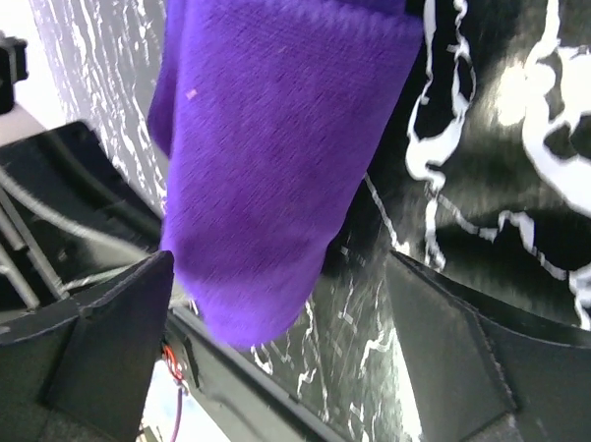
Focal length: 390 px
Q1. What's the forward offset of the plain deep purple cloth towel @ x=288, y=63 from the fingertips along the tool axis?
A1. 0.8 inches

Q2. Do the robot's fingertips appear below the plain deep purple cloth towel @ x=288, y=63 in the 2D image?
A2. yes

